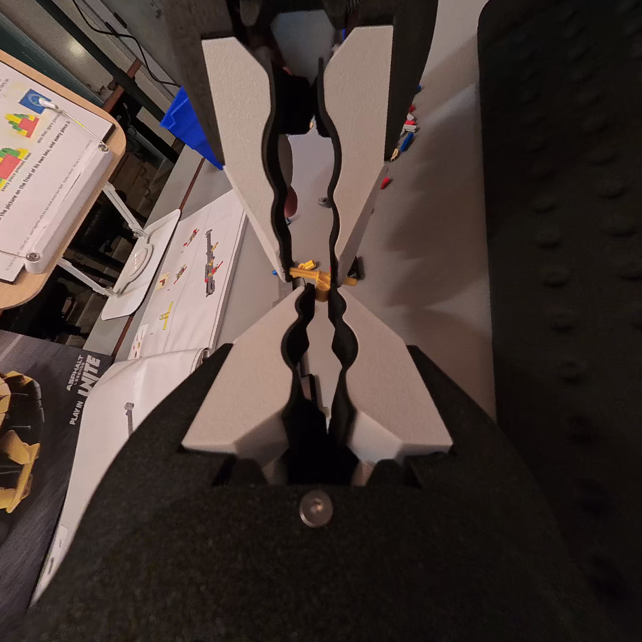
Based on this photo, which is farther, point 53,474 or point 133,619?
point 53,474

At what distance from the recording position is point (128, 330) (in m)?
0.429

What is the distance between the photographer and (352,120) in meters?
0.106

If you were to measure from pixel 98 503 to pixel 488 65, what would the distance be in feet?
1.062

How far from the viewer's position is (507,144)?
16.5cm

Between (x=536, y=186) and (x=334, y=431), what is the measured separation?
0.180m

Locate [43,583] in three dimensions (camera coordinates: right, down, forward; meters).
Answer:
(-0.292, 0.276, 0.283)

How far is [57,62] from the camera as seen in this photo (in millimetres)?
3046

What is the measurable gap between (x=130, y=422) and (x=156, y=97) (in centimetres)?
533.5

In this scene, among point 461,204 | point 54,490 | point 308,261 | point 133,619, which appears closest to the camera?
point 133,619

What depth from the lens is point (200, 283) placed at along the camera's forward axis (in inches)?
13.68

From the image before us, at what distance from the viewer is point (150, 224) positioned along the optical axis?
1.924ft

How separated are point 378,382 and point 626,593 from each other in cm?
9.8

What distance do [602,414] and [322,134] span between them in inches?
6.57

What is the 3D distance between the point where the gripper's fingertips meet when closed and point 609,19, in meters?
0.234

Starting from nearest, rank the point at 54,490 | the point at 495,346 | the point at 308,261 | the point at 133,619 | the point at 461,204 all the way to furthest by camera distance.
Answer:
the point at 133,619
the point at 495,346
the point at 461,204
the point at 308,261
the point at 54,490

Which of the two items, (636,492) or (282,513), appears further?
(636,492)

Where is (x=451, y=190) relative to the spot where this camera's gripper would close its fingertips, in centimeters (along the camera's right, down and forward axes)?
(9.5, -8.1, 4.4)

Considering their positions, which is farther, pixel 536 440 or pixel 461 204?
pixel 461 204

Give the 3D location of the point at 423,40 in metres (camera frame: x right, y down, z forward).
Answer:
(0.035, -0.096, 0.092)

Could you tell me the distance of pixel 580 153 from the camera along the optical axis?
0.137 m

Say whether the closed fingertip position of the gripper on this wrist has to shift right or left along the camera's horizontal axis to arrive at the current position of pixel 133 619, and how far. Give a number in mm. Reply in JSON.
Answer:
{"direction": "left", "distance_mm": 26}

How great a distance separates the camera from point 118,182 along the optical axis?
2878 millimetres

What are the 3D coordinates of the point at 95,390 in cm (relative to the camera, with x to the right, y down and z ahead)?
(-27.8, 8.5, 33.3)

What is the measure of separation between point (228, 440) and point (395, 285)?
15.7 cm

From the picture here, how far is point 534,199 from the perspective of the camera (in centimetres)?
14.1

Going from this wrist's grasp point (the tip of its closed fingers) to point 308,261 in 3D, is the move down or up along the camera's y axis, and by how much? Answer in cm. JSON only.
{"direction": "up", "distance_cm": 4.1}
